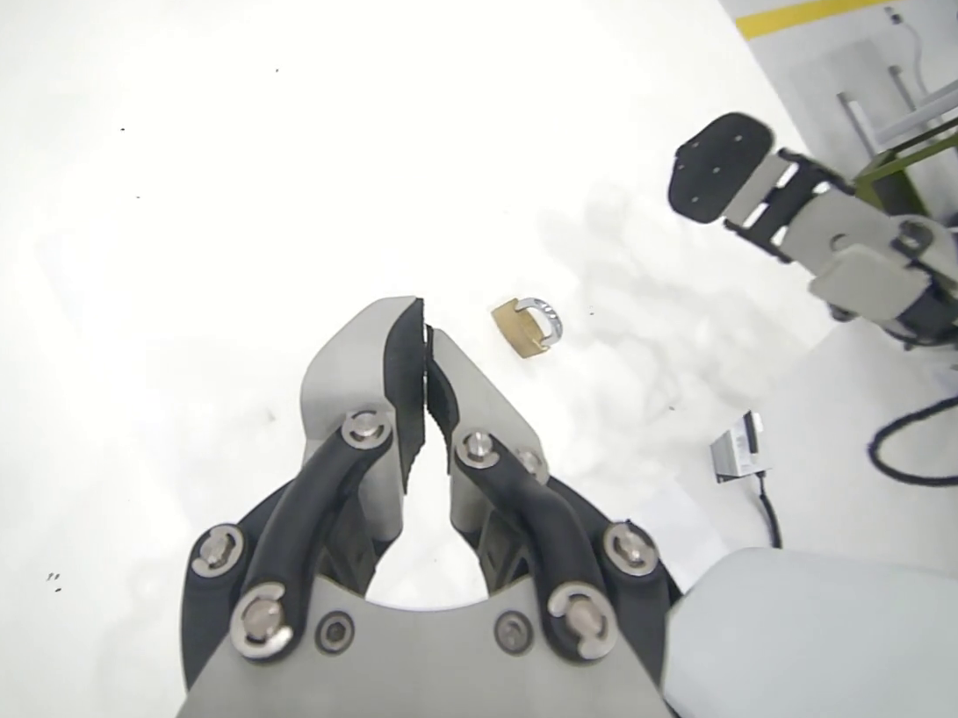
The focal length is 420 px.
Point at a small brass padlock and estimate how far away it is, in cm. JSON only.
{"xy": [528, 324], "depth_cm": 31.9}
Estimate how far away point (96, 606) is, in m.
0.234
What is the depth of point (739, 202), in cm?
23.0
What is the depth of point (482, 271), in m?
0.343
